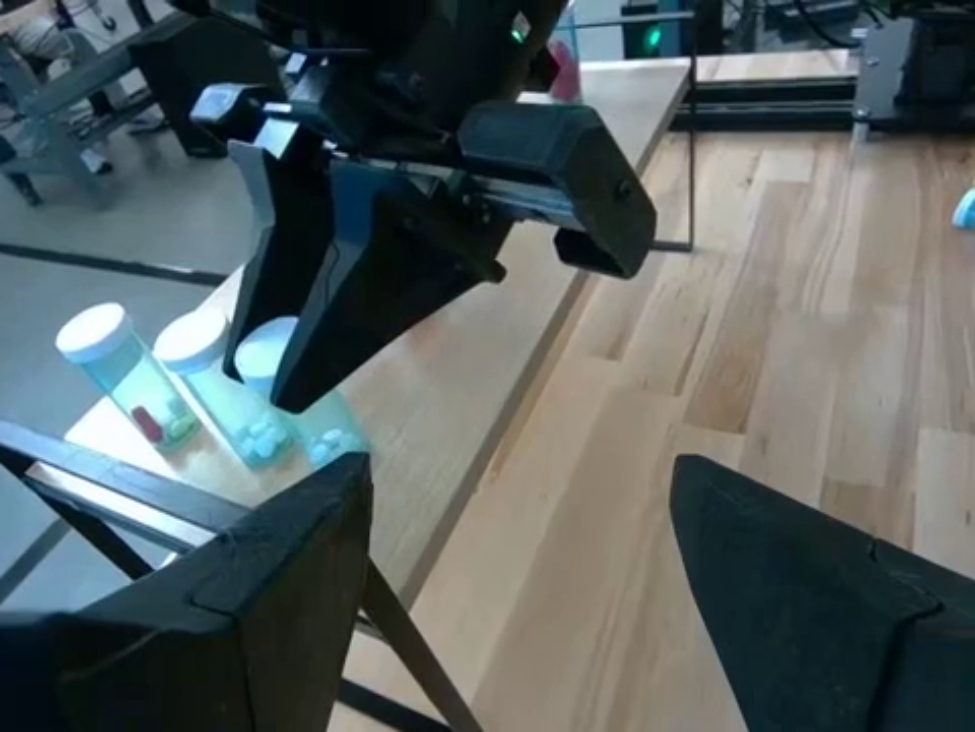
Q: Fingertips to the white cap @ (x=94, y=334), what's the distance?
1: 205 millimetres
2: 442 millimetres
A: 1
